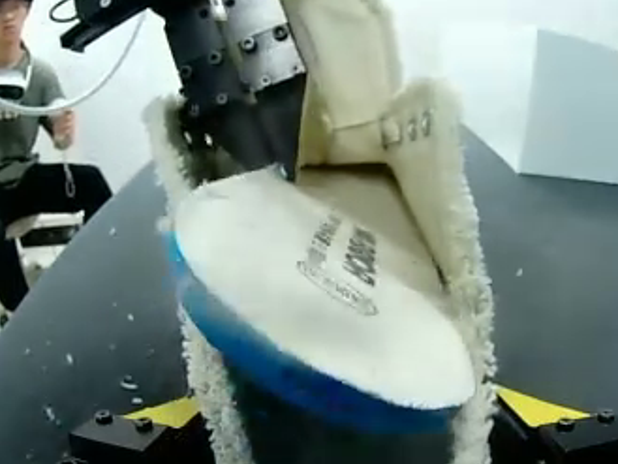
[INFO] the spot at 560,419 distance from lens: 7 centimeters
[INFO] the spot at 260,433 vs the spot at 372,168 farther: The spot at 372,168
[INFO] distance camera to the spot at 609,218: 25 centimeters
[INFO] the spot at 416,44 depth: 137 centimeters
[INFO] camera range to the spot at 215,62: 13 centimeters
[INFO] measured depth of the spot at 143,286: 20 centimeters
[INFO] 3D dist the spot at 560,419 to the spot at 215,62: 15 centimeters
